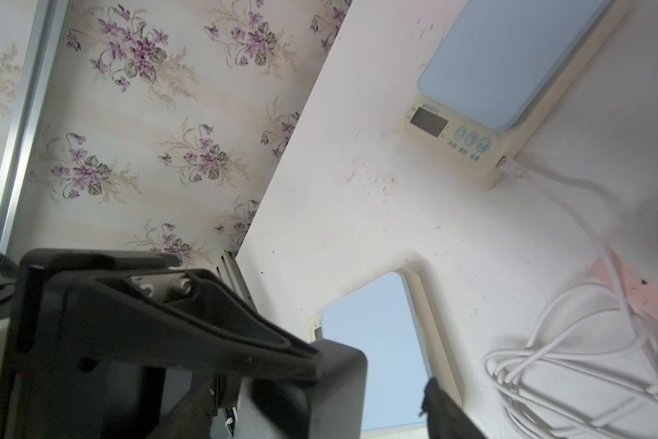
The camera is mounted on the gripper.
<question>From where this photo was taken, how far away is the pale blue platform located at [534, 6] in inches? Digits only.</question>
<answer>10</answer>
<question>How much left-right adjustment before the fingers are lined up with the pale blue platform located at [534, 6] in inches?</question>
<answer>7 to the right</answer>
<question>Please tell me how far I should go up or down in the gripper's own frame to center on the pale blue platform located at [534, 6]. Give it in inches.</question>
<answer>5 up</answer>
